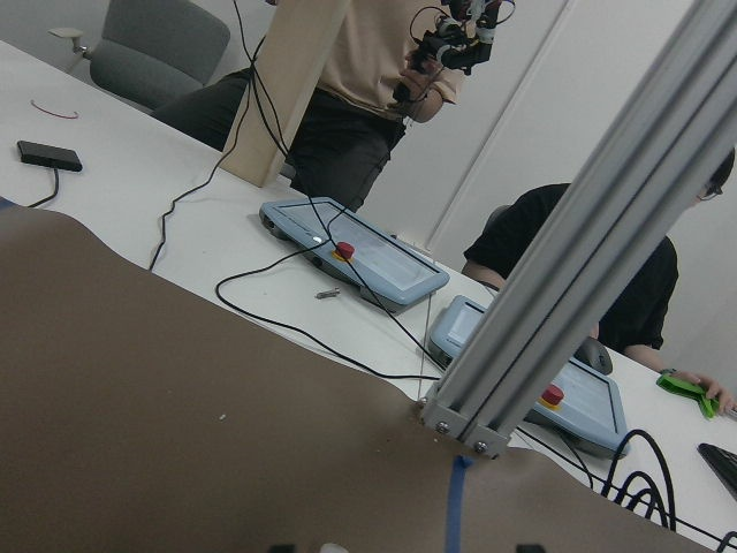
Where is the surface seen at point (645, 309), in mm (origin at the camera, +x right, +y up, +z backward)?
(634, -70, -1223)

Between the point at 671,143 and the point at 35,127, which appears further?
the point at 35,127

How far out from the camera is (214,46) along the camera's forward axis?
6.931 ft

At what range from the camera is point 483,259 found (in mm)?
1398

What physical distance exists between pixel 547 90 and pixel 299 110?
1.447 meters

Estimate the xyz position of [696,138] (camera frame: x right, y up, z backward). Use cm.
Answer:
(19.0, 8.1, -30.9)

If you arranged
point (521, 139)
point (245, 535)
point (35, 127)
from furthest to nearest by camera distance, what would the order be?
point (521, 139), point (35, 127), point (245, 535)

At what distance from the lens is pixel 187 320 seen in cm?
38.9

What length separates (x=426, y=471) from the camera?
366mm

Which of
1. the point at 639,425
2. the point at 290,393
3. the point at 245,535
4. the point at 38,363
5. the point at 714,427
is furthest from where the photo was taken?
the point at 714,427

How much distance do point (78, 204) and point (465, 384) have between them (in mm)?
546

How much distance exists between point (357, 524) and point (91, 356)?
184 millimetres

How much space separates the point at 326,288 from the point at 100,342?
18.81 inches

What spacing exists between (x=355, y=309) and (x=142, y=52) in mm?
1841

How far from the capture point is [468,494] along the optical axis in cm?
36.5

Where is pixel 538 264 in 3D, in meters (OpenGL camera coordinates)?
(0.113, 0.010, -0.357)

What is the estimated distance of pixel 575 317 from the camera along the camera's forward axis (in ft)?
1.157

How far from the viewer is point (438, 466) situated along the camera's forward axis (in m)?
0.377

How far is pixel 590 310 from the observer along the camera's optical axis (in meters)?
0.349

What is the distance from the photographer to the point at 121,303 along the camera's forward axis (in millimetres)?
371

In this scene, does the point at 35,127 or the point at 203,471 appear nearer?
the point at 203,471

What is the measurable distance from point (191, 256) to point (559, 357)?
0.497m
